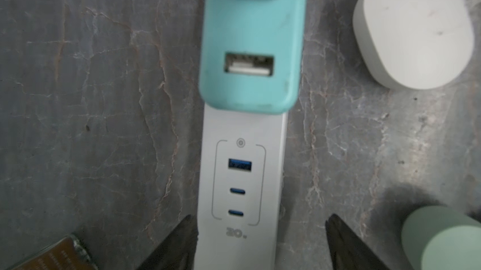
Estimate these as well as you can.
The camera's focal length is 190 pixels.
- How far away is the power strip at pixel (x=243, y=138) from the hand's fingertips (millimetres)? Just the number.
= 38
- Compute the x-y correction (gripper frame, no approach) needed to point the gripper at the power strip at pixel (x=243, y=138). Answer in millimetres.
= left 9; up 32
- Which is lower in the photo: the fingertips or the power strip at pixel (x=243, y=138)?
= the fingertips
